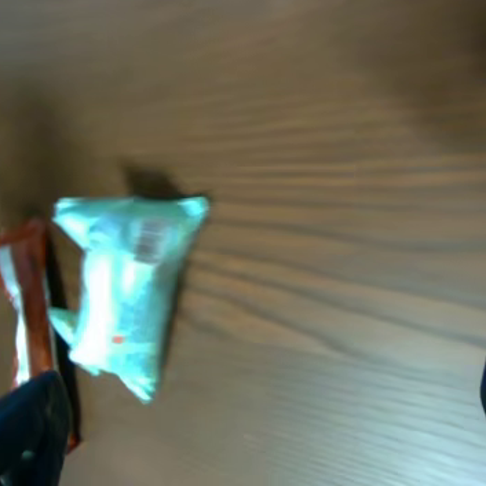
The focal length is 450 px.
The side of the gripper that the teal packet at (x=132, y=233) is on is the left.
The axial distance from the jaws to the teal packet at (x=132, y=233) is 137 millimeters.
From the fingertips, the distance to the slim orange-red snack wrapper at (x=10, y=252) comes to 276 millimeters.
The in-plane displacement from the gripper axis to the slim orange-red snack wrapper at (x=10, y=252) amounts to 176 millimeters to the left and 67 millimeters down.
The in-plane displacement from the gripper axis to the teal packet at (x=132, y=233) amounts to 67 millimeters to the left and 23 millimeters down.
